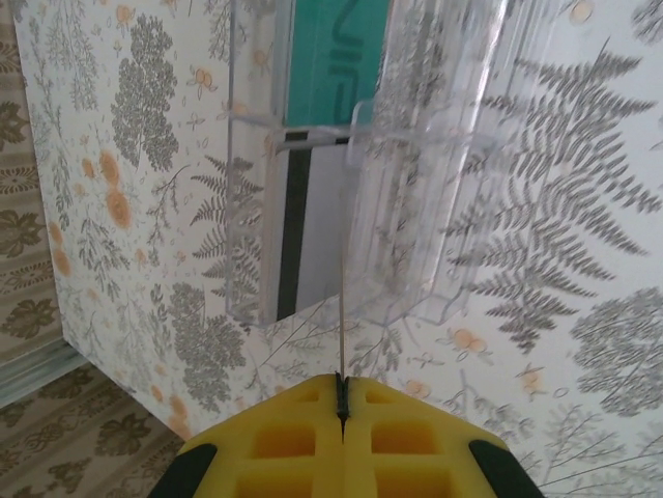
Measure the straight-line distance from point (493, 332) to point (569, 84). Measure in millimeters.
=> 139 mm
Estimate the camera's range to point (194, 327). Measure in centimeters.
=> 40.6 cm
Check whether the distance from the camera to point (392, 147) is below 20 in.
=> Yes
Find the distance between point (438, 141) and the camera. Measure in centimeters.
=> 22.3 cm
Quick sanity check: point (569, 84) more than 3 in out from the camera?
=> Yes
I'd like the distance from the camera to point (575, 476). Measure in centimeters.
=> 24.3 cm
